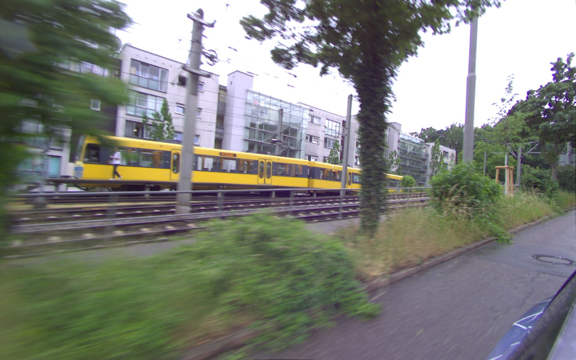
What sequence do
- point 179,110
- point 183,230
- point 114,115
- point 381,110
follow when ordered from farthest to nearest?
1. point 179,110
2. point 114,115
3. point 183,230
4. point 381,110

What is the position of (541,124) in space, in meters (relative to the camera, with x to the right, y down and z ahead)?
(15.59, -3.06, 18.02)

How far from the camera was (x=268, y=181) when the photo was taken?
2540cm

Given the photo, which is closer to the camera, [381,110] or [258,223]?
[381,110]

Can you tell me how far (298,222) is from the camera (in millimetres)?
8080

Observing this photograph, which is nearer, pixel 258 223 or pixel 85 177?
pixel 258 223

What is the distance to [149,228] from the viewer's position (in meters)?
8.33

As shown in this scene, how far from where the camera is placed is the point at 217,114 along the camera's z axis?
35073mm

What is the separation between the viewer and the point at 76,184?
1769cm

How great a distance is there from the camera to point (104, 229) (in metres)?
7.68

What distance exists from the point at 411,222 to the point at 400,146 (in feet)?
175

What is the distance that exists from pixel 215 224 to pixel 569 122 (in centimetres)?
2009

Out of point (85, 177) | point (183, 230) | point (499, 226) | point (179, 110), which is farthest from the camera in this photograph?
point (179, 110)

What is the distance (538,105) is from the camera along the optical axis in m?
18.0

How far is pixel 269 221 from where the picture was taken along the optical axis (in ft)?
30.5

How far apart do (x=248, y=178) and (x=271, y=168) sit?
96.6 inches

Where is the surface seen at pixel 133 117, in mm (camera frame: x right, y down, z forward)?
(-13733, -5163, 27103)

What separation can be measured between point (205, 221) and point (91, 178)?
37.0 feet

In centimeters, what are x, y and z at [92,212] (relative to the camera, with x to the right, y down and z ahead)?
(-679, 122, 1055)

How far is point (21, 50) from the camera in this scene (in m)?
2.21

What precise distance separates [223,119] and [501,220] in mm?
31599

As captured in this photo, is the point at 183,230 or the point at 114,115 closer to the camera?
the point at 183,230

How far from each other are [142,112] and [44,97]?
9834 millimetres
